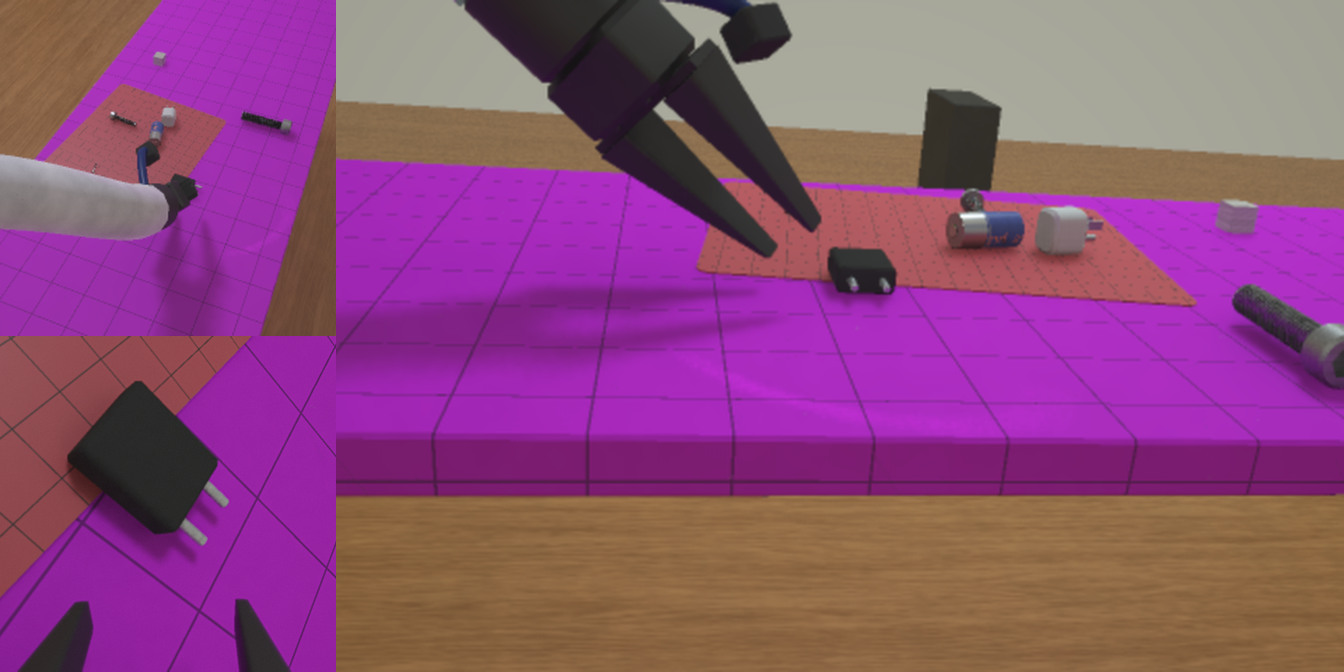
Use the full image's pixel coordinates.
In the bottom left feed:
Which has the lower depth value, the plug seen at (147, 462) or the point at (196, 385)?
Closer: the plug seen at (147, 462)
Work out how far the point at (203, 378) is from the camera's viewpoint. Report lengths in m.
About 0.167 m.
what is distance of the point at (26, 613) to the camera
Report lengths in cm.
Somewhere near 12.2 cm.
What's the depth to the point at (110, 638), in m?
It's about 0.134 m away.
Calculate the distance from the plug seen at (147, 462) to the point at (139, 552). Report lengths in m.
Around 0.035 m, point to point.
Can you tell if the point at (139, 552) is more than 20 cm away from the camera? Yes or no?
No.
